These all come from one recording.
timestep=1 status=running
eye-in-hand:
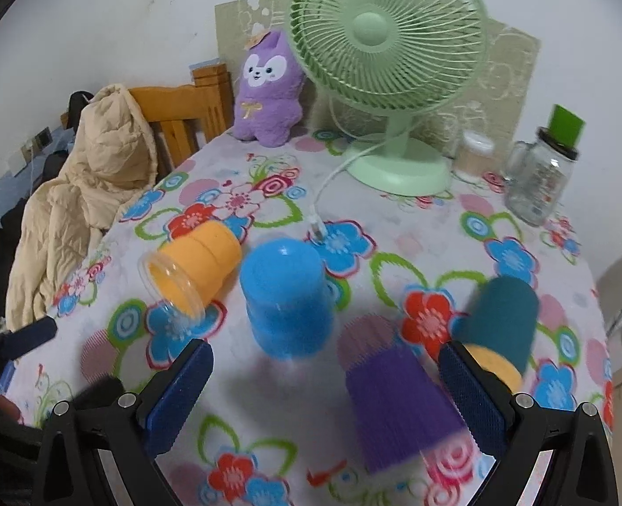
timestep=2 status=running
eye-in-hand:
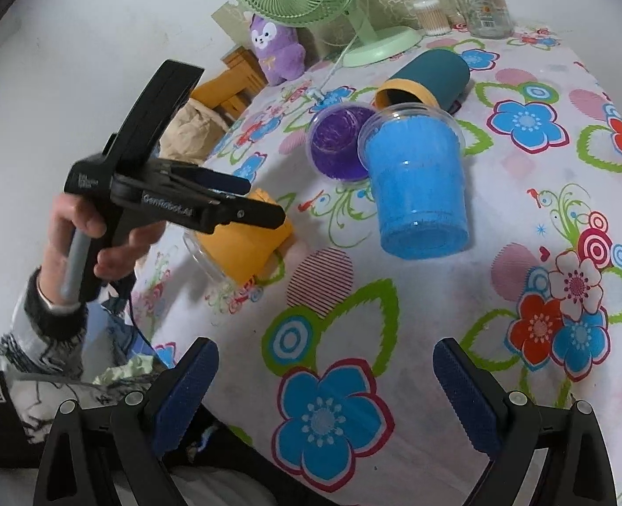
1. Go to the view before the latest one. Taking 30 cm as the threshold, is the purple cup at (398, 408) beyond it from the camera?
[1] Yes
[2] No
[2]
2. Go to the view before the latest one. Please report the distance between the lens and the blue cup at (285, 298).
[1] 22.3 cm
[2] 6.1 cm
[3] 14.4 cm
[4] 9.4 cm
[3]
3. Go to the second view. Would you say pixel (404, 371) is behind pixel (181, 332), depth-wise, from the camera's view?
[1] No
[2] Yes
[1]
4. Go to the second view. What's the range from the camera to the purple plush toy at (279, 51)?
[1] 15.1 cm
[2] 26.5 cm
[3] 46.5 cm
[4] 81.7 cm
[3]
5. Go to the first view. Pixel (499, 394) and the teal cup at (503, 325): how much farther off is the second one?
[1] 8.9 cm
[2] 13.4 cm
[1]
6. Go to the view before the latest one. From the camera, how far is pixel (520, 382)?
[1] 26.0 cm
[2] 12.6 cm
[2]
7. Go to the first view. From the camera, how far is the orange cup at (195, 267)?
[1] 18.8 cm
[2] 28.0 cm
[1]
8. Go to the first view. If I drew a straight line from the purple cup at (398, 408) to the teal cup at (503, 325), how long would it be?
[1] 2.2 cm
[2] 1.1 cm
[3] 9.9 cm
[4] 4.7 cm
[3]
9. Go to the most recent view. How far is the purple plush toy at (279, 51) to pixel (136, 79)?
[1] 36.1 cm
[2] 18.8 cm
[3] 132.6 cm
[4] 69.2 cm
[4]
